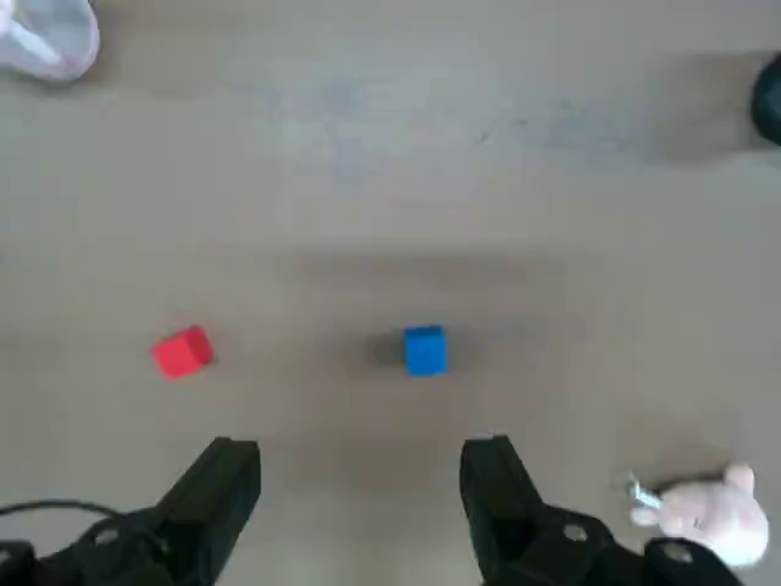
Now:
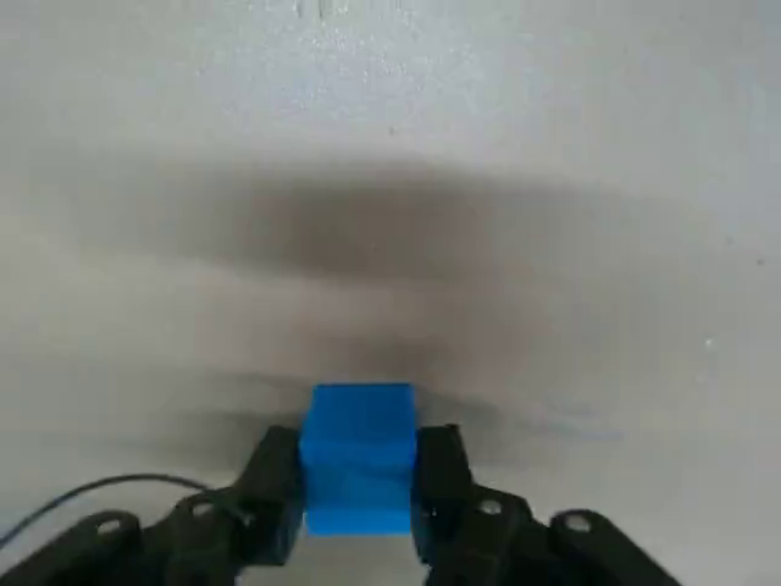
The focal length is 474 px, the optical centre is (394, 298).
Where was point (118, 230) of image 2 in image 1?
[339, 279]
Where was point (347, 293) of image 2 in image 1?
[417, 292]
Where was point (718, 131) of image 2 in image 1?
[533, 222]
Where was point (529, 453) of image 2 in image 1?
[492, 347]
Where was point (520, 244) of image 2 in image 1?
[474, 268]
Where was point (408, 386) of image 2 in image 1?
[442, 324]
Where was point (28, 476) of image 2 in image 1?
[304, 377]
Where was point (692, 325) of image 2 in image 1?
[543, 289]
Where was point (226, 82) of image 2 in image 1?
[373, 229]
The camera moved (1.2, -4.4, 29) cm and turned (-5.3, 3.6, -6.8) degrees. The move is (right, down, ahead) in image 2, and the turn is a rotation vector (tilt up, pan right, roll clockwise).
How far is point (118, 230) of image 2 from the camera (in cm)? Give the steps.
Same point in image 1: (339, 279)
Lens distortion: small
With the camera's turn undone = (339, 279) rotated by (5.3, -3.6, 6.8) degrees = (313, 226)
Disparity in x = 313 - 118 = 195 px
Pixels from centre = 313 - 394 = -81 px
Depth = (focal length · move right - pixels from centre · move ahead) / disparity = (474 · 1.2 - (-81) · 29) / 195 = (568.8 - (-2349)) / 195 = 2917.8 / 195 = 15.0 cm
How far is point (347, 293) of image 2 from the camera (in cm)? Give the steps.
Same point in image 1: (417, 292)
Lens distortion: small
With the camera's turn undone = (417, 292) rotated by (5.3, -3.6, 6.8) degrees = (390, 249)
Disparity in y = 249 - 293 = -44 px
Pixels from centre = 249 - 298 = -49 px
Depth = (focal length · move down - pixels from centre · move ahead) / disparity = (474 · (-4.4) - (-49) · 29) / (-44) = (-2085.6 - (-1421)) / (-44) = -664.6 / (-44) = 15.1 cm
